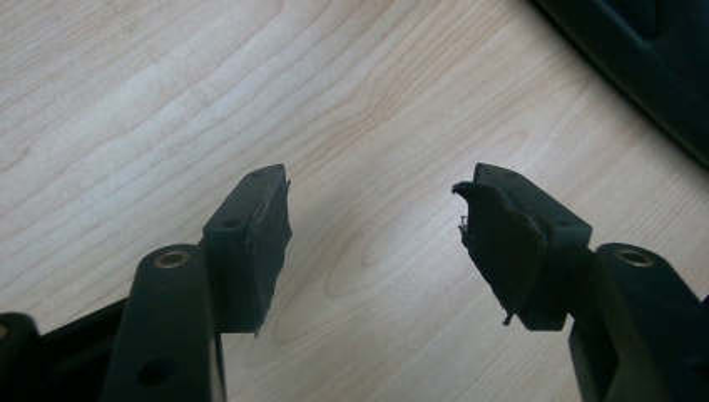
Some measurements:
Out of the point at x=132, y=141 and the point at x=504, y=77, which is closer in? Return JSON. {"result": "point at x=132, y=141"}
Out of the point at x=617, y=309 and the point at x=321, y=149, which is closer in? Return JSON. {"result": "point at x=617, y=309"}
How far does the camera sit from the point at x=124, y=252 (cm)? Roughly is fine. Return JSON. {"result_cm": 15}
distance camera the point at x=231, y=134
Use cm. Roughly is fine. Return JSON. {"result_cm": 16}
From this vantage point, how far off is the point at x=515, y=325 (cm)? Roughly is fine. Return JSON. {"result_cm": 17}
How distant is the point at x=617, y=309 from the point at x=504, y=77 (cm)? Roughly is fine. Return JSON. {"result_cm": 15}
Between the point at x=231, y=134 and the point at x=132, y=141, what's the distance (cm)? Roughly is fine. Return JSON. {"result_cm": 4}
